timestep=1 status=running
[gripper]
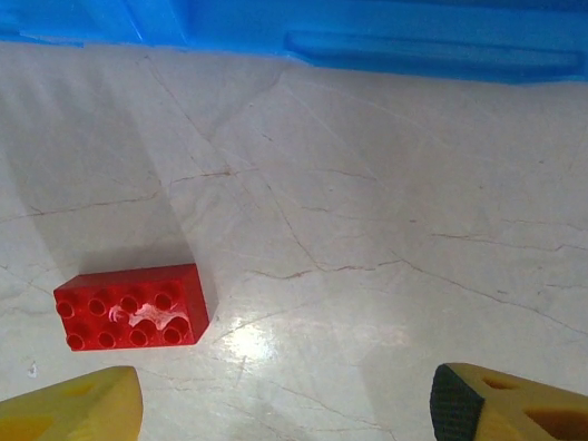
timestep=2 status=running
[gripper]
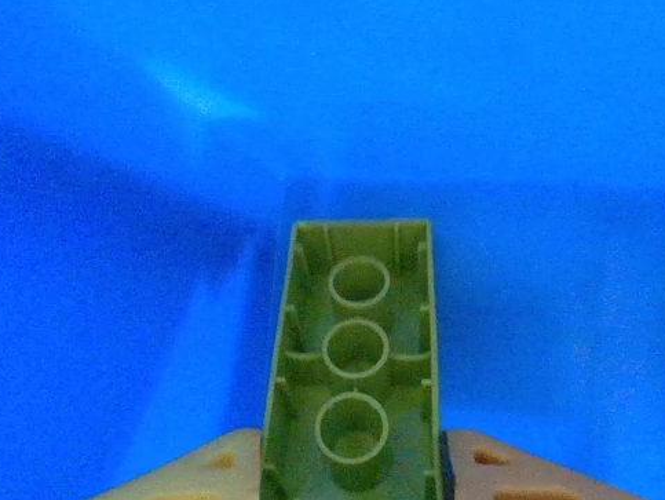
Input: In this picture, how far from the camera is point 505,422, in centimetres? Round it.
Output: 12 cm.
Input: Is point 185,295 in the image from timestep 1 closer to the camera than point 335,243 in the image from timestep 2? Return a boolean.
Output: False
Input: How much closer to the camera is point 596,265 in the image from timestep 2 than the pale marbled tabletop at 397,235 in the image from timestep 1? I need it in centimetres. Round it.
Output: 6 cm.
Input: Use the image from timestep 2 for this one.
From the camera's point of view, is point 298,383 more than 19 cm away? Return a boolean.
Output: False
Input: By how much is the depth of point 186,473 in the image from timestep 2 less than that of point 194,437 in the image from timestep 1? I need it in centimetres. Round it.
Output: 15 cm.
